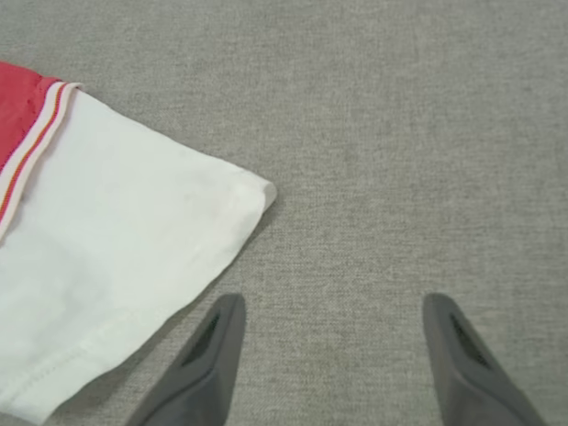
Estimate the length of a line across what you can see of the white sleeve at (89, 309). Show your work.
True span ≈ 12.2 cm
Opposite edges: (33, 421), (175, 142)
Span in pixels = sqrt((175 - 33)^2 + (421 - 142)^2) = 313 px
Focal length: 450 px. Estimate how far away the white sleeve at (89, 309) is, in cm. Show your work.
Depth = focal length * true span / span in pixels = 450 * 12.2 / 313 = 17.5 cm
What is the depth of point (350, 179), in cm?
18.1
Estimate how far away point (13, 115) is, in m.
0.218
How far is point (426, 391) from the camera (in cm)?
15.0
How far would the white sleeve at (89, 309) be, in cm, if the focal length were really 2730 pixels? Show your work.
Depth = focal length * true span / span in pixels = 2730 * 12.2 / 313 = 106.4 cm
